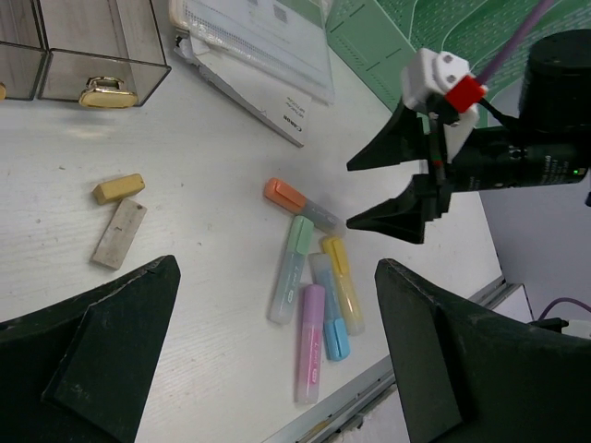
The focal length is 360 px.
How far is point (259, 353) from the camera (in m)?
0.344
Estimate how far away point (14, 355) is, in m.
0.063
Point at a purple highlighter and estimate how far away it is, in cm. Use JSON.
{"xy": [313, 342], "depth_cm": 36.8}
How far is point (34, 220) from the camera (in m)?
0.250
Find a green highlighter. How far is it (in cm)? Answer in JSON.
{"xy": [291, 268], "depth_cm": 37.4}
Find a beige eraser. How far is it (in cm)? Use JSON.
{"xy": [121, 233], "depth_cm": 27.6}
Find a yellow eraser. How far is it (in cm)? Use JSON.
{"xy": [118, 189], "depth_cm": 27.1}
